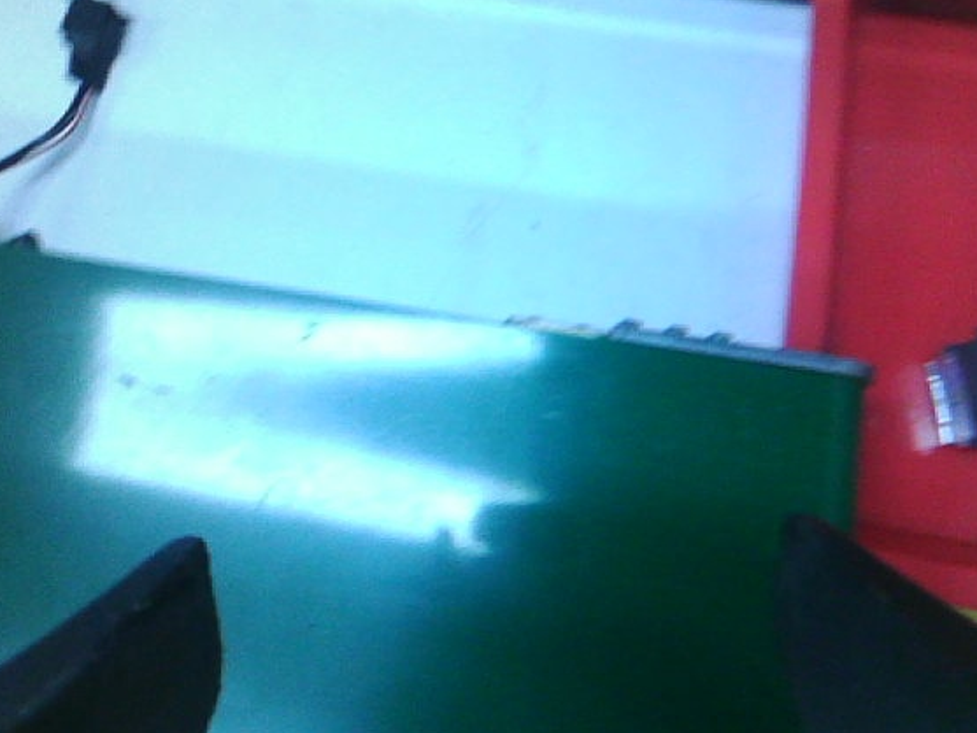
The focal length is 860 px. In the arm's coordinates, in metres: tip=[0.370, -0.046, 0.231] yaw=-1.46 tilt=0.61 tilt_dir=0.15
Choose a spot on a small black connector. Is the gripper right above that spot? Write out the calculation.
Small black connector: at (93, 27)
Going straight down, the gripper lands at: (524, 588)
Offset right in the image ~ -0.172 m
Offset up in the image ~ 0.230 m
Image right, in the arm's axes = (cos(yaw), sin(yaw)) = (cos(-1.46), sin(-1.46)) = (0.111, -0.994)
Image up, in the arm's axes = (-sin(yaw), cos(yaw)) = (0.994, 0.111)
Move = offset right * image right + offset up * image up = -0.172 * (0.111, -0.994) + 0.230 * (0.994, 0.111) = (0.210, 0.196) m
New position = tip + move = (0.370, -0.046) + (0.210, 0.196) = (0.580, 0.150) m
Distance to move = sqrt(0.210**2 + 0.196**2) = 0.287 m
Lined up (within 0.02 m)? 0.287 >= 0.02, so no
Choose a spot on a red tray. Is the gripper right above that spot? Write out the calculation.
Red tray: at (927, 204)
Going straight down, the gripper lands at: (524, 588)
Offset right in the image ~ 0.162 m
Offset up in the image ~ 0.142 m
Image right, in the arm's axes = (cos(yaw), sin(yaw)) = (cos(-1.46), sin(-1.46)) = (0.111, -0.994)
Image up, in the arm's axes = (-sin(yaw), cos(yaw)) = (0.994, 0.111)
Move = offset right * image right + offset up * image up = 0.162 * (0.111, -0.994) + 0.142 * (0.994, 0.111) = (0.159, -0.145) m
New position = tip + move = (0.370, -0.046) + (0.159, -0.145) = (0.529, -0.191) m
Distance to move = sqrt(0.159**2 + (-0.145)**2) = 0.215 m
Lined up (within 0.02 m)? 0.215 >= 0.02, so no
